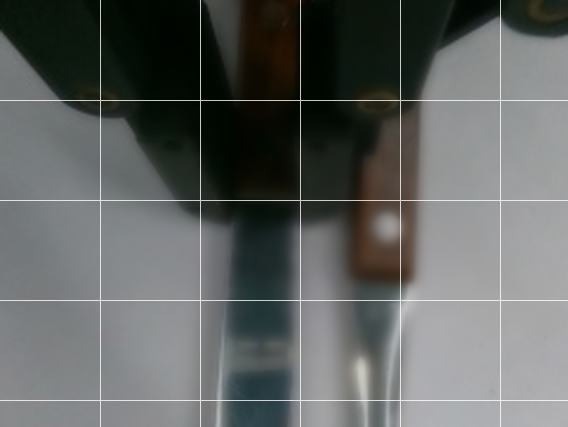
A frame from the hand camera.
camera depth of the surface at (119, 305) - 10.4 centimetres
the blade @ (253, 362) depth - 8.4 centimetres
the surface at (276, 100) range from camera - 8.8 centimetres
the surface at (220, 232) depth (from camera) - 9.0 centimetres
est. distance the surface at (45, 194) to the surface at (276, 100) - 5.4 centimetres
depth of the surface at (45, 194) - 10.8 centimetres
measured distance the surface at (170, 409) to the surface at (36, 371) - 2.7 centimetres
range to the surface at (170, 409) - 10.1 centimetres
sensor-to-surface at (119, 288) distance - 10.5 centimetres
